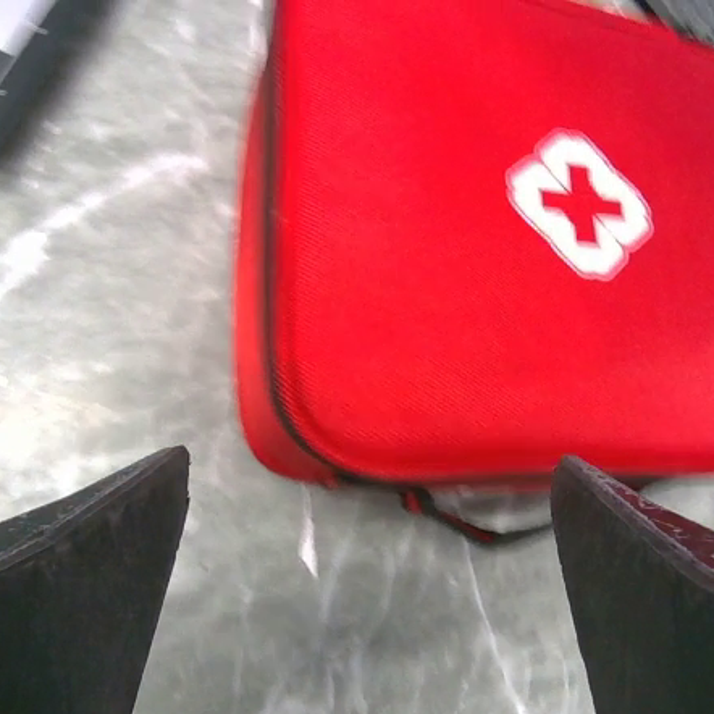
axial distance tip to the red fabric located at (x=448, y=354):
8 cm
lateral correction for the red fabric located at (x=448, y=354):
Right
